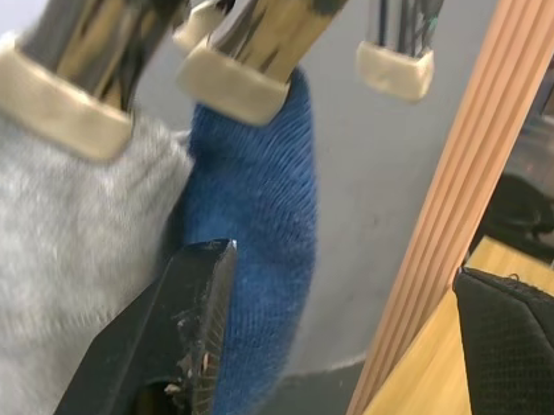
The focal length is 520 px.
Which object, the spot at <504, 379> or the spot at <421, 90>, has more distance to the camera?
spot at <421, 90>
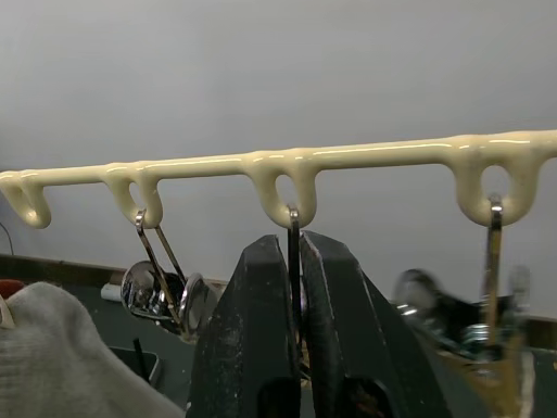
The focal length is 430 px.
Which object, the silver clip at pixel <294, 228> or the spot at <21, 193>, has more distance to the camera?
spot at <21, 193>
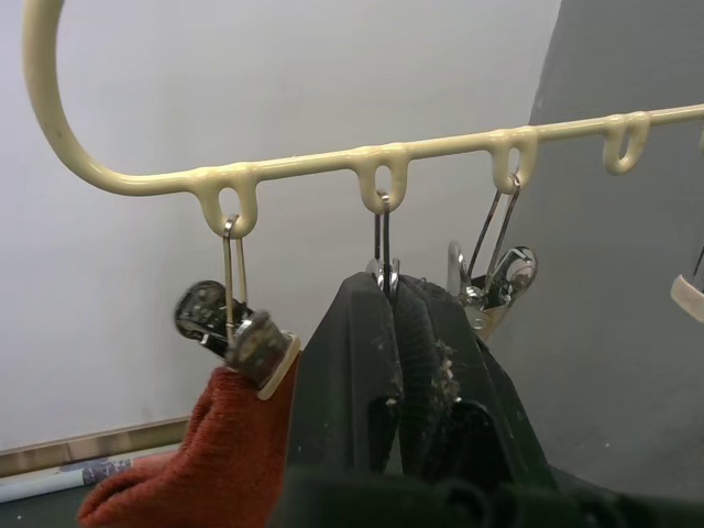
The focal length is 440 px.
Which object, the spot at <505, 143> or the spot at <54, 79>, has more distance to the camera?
spot at <505, 143>
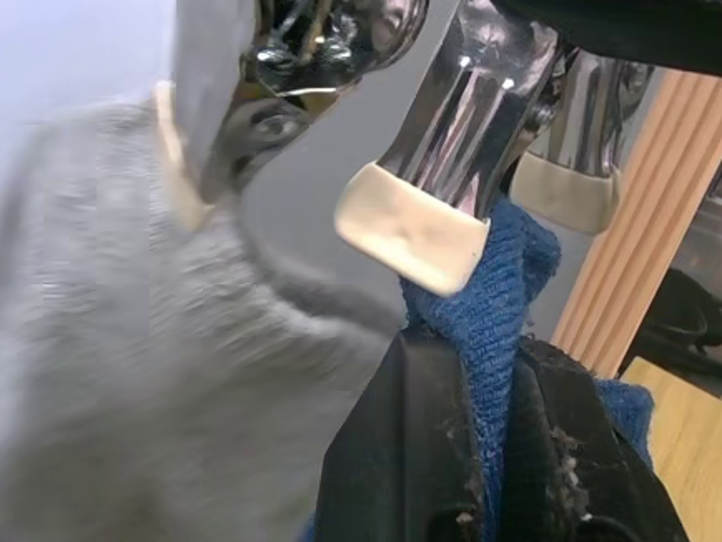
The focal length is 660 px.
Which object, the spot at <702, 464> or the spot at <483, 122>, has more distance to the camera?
spot at <702, 464>
